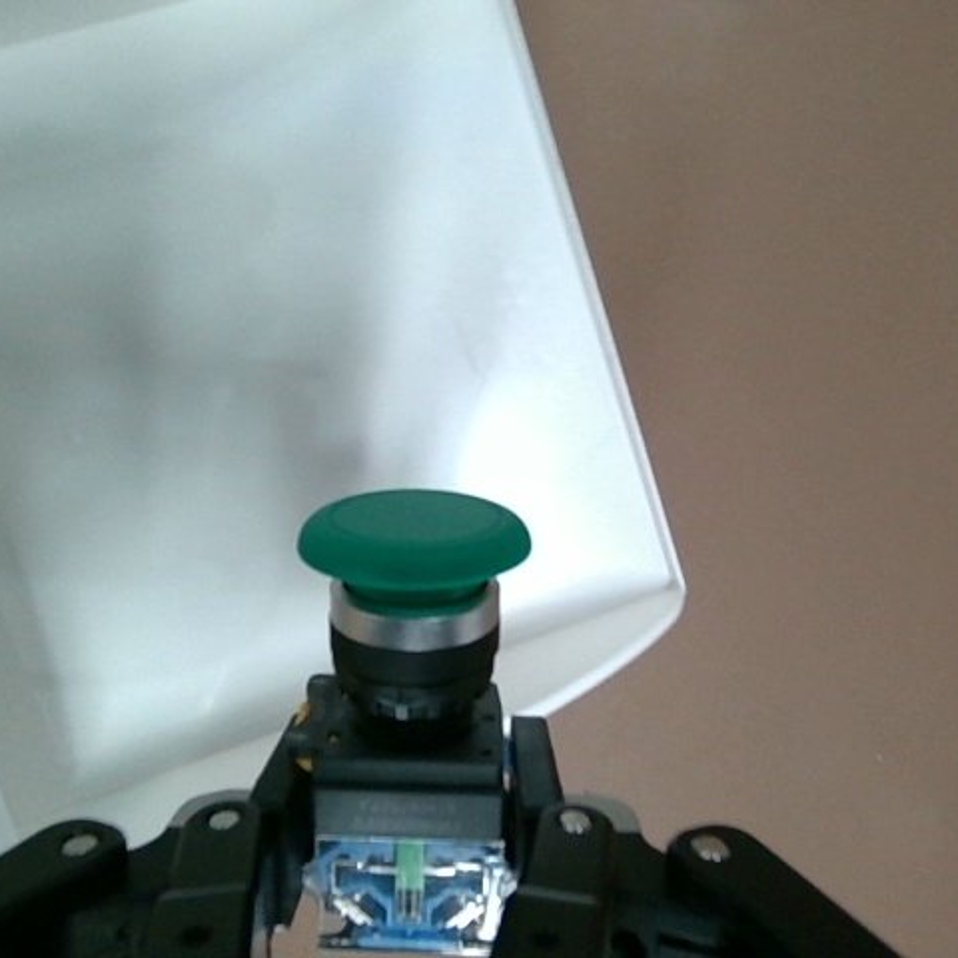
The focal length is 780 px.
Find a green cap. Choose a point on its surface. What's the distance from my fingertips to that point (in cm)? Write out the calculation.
Where the fingertips would meet: at (423, 763), depth ≈ 16.4 cm
Green cap: at (410, 549), depth ≈ 12.6 cm
Ahead = object depth - fingertip depth = 12.6 - 16.4 = -3.8 cm
Right of the fingertips ≈ 0.0 cm
Down from the fingertips ≈ -4.9 cm
Straight-line distance = √(ahead² + right² + down²) = √((-3.8)² + 0.0² + (-4.9)²) = 6.2 cm
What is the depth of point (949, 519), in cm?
38.3
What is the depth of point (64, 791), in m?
0.268
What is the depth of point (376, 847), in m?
0.128
